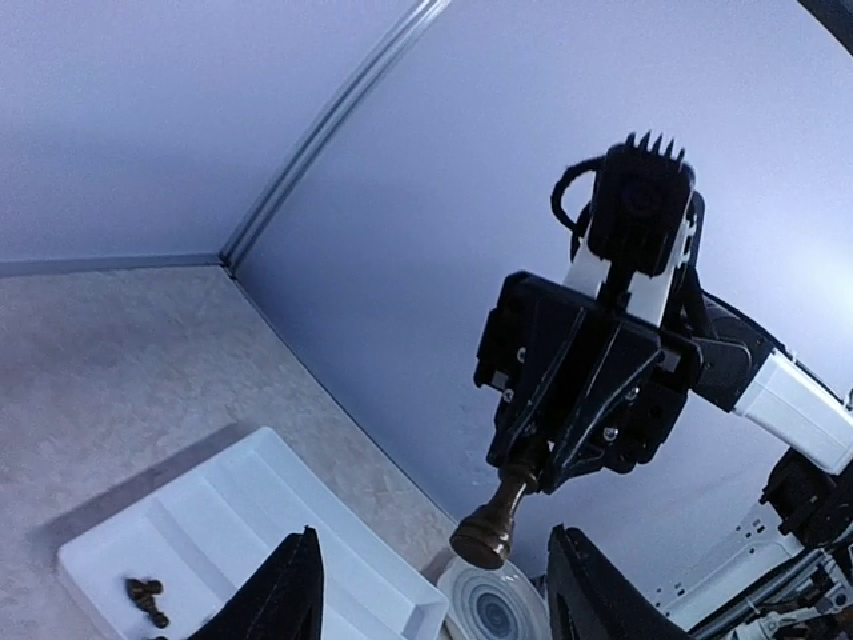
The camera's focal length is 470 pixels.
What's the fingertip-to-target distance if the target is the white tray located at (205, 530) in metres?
~0.337 m
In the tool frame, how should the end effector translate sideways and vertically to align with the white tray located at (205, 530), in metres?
left 0.189 m and down 0.223 m
